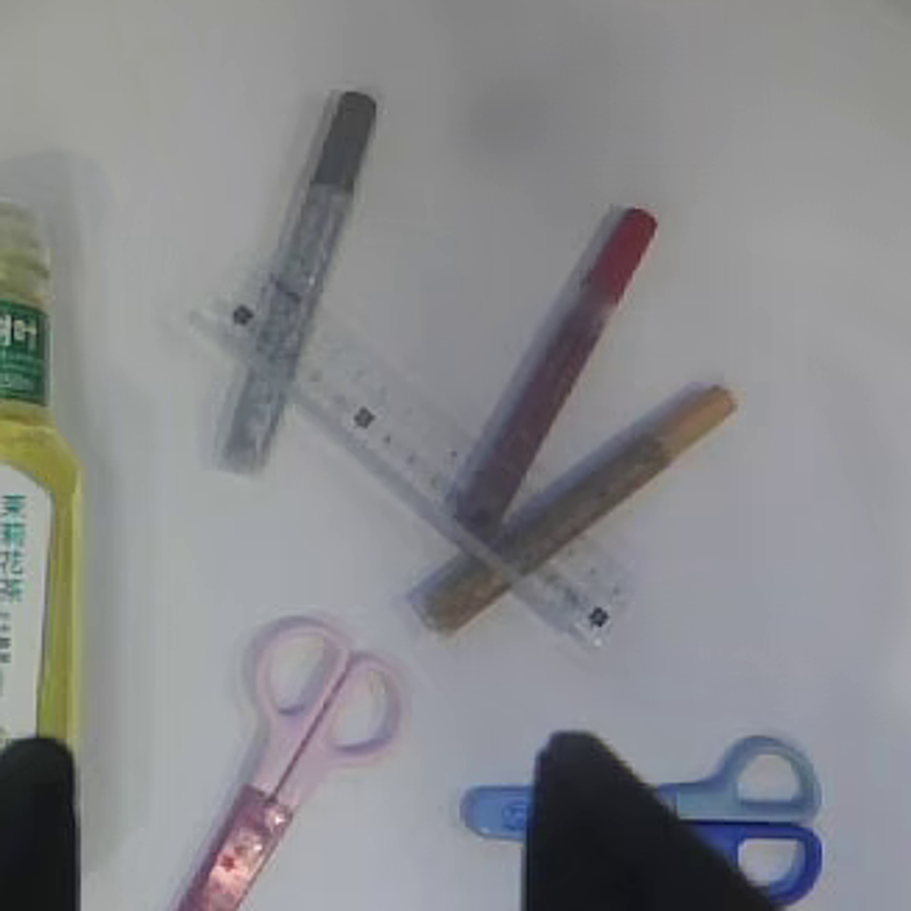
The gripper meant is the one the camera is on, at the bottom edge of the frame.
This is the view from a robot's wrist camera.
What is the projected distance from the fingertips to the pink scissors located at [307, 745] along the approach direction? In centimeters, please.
approx. 26.8cm
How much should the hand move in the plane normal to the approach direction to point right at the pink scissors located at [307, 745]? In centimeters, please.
right by 0.4cm, then down by 15.7cm
